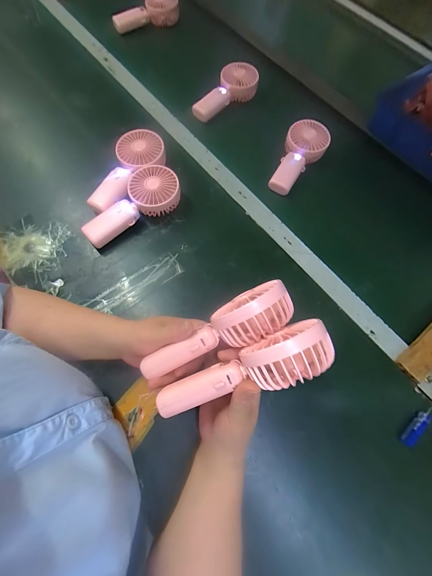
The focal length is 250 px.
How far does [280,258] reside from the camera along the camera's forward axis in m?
0.438

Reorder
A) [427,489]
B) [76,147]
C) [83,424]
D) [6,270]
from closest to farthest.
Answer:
[83,424] → [427,489] → [6,270] → [76,147]

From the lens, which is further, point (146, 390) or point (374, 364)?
point (374, 364)

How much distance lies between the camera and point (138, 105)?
1.866ft

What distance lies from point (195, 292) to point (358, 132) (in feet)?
1.777

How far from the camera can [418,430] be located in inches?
13.27

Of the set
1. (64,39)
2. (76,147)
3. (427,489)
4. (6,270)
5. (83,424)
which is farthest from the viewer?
(76,147)

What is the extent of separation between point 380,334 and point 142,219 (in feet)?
1.464

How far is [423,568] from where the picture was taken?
29.7 centimetres

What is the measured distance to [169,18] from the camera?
0.646 meters

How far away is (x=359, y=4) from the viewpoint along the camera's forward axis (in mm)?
868

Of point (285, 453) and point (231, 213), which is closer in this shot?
point (285, 453)

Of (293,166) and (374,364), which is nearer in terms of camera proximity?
(374,364)

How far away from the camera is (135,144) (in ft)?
1.480

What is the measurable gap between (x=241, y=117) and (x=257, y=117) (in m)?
0.042

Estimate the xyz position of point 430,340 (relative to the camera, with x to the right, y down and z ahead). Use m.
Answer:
(0.334, 0.081, 0.384)

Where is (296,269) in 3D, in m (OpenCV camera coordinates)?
(0.142, -0.032, 0.433)

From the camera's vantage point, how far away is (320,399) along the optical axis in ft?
1.254

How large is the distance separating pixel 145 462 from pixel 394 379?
38.2 centimetres

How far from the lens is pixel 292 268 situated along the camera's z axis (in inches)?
17.02

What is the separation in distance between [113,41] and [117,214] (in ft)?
2.309

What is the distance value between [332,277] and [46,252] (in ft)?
1.602

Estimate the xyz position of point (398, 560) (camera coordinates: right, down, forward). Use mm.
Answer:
(222, 332, 300)
